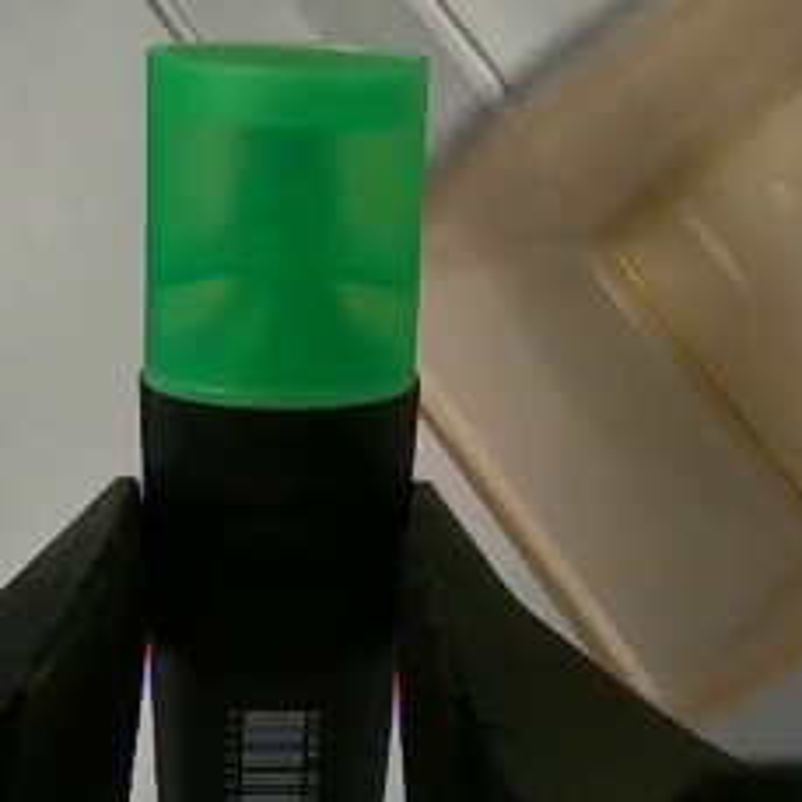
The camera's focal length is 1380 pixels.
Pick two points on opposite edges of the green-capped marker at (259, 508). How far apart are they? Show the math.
True span ≈ 2.4 cm
Edge pixels: (149, 507), (405, 511)
Span in pixels = √((405 - 149)² + (511 - 507)²) = 256 px
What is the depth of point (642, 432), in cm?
25.4
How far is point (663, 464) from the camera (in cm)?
25.3
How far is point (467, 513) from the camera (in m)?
0.284
